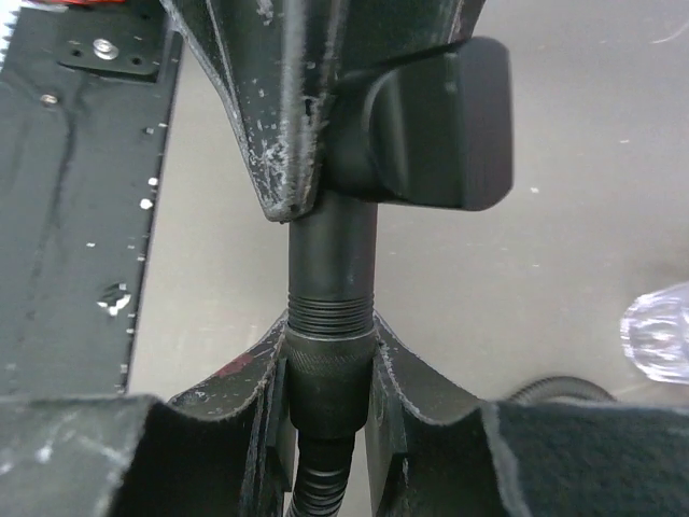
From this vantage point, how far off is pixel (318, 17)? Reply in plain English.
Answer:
Pixel (318, 17) sits about 6.3cm away.
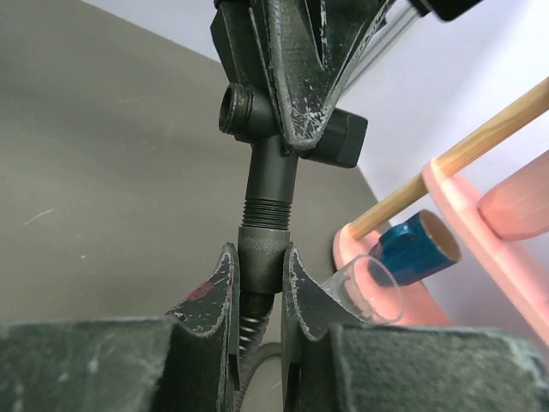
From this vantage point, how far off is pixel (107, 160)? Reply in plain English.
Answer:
Pixel (107, 160) sits about 36.3cm away.
